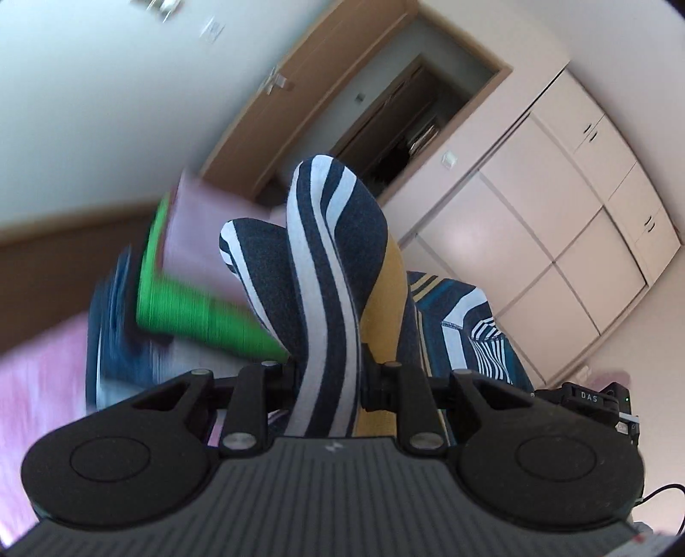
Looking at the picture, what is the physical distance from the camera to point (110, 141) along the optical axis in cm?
110.3

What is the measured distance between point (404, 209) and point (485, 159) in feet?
2.323

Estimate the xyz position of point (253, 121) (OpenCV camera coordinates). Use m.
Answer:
(-0.530, -0.951, 1.813)

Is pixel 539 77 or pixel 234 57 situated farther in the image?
pixel 539 77

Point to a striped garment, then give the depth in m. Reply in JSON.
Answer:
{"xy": [329, 274], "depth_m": 0.120}

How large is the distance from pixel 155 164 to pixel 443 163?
187.4cm

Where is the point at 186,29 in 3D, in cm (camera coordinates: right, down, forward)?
(-63.9, -102.9, 95.6)

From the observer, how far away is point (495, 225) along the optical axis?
2.099 m

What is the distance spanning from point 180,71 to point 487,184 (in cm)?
203.3

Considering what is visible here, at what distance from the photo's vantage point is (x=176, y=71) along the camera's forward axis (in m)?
1.117

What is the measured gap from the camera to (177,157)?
1620 mm

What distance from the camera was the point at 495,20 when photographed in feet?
5.157

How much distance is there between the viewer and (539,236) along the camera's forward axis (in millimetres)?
1989

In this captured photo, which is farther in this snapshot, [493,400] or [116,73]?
[116,73]

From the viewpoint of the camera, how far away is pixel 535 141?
1824mm

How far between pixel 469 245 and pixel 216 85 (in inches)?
76.98

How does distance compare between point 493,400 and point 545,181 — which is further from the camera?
point 545,181

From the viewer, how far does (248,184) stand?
2449mm
